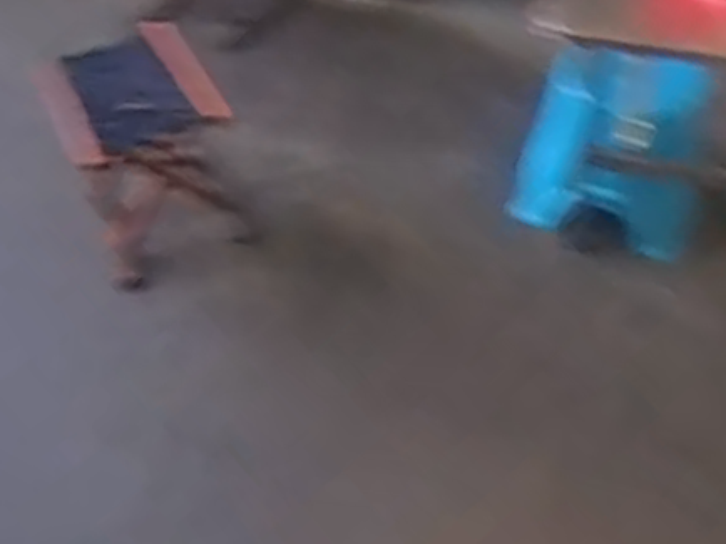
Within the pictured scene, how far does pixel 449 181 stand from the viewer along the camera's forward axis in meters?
2.03

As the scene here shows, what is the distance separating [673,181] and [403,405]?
23.06 inches

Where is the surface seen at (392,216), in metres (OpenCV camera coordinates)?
(0.056, -0.105, 1.986)

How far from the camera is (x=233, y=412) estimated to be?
1.72 m

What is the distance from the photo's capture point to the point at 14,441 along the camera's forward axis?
1.72 m

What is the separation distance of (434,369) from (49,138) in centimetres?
87.2

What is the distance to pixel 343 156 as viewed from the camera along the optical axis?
2247 millimetres

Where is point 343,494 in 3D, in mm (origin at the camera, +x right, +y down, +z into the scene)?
(-30, 347, 1621)

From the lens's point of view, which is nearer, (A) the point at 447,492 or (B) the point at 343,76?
(A) the point at 447,492

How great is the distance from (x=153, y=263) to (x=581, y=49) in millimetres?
838

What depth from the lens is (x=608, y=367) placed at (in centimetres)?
169.8

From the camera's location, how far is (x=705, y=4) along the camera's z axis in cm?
163.7

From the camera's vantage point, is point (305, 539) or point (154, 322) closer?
point (305, 539)

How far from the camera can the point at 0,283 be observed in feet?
6.32

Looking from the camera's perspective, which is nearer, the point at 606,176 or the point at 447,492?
the point at 447,492

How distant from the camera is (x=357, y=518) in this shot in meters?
1.60

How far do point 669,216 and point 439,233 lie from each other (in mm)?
412

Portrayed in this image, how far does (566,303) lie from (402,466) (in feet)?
1.33

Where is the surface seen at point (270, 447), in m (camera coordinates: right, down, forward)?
(-0.150, 0.283, 1.676)

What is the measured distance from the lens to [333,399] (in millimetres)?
1712

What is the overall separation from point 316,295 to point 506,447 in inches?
17.27

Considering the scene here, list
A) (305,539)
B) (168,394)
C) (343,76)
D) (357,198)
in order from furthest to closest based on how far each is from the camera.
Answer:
(343,76) → (357,198) → (168,394) → (305,539)

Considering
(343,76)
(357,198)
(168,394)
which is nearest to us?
(168,394)
